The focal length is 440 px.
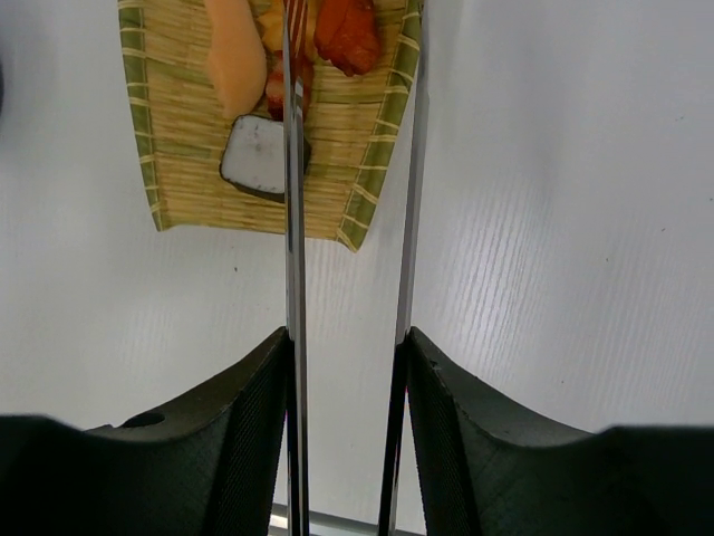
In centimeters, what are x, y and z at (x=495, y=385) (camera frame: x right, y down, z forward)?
(9.4, 7.7, 29.4)

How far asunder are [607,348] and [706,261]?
0.08 meters

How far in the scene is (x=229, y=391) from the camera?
8.9 cm

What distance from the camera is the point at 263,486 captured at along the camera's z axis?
0.10m

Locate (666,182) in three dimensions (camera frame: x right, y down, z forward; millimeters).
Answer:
(188, -54, 263)

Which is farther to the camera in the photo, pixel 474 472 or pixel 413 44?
pixel 413 44

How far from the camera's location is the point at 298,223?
26.7 centimetres

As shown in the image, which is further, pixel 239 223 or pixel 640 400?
pixel 640 400

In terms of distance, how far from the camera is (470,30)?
0.26 metres

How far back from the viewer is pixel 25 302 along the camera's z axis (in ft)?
1.02

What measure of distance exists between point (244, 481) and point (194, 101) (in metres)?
0.24

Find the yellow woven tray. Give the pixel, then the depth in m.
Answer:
[179,179], 0.259 m

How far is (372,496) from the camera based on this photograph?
316mm

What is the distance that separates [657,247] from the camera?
27.0 cm

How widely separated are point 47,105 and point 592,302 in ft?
1.24

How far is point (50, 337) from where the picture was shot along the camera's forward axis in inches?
12.34

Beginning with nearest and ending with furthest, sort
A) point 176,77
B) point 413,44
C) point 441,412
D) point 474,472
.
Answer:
point 474,472 < point 441,412 < point 413,44 < point 176,77
